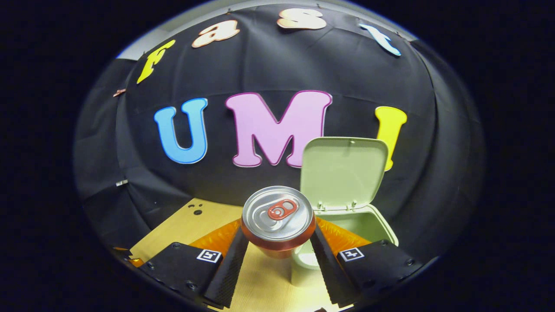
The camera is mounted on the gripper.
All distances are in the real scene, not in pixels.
[request] Measure the straight-line distance from the spot at pixel (214, 161) to the spot at pixel (298, 244). A rough figure will do.
[reply] 0.54 meters
[request] What distance is the spot at pixel (291, 183) from the camera at? A rough figure will do.
[reply] 0.55 meters
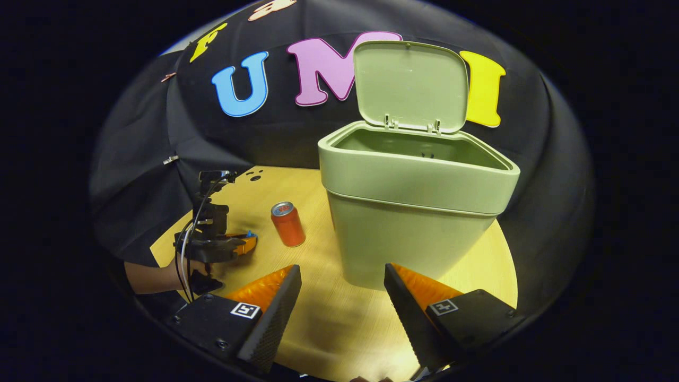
[request] Measure the straight-line distance from the spot at pixel (454, 130) to the spot at pixel (327, 282). A rough figure will do.
[reply] 0.41 meters
[request] What distance is the spot at pixel (266, 315) from the camera at? A rough figure will do.
[reply] 0.06 meters
